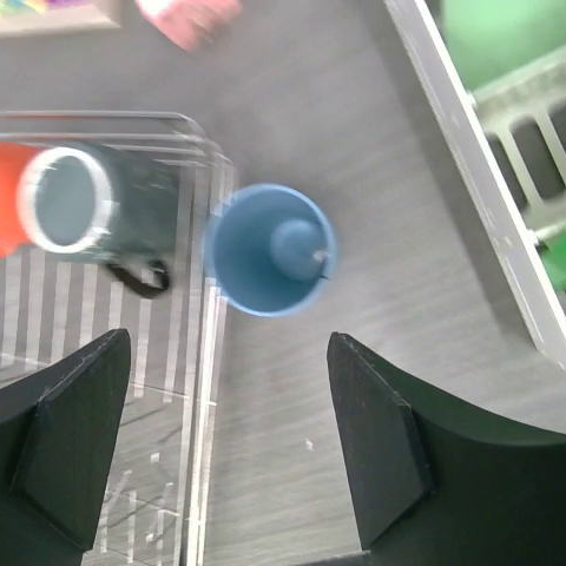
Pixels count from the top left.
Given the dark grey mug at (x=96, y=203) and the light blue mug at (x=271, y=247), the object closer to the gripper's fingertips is the dark grey mug.
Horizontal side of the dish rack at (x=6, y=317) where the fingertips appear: right
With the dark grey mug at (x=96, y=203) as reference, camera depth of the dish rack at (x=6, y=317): farther.
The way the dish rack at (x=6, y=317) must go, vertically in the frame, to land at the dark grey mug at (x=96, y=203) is up.
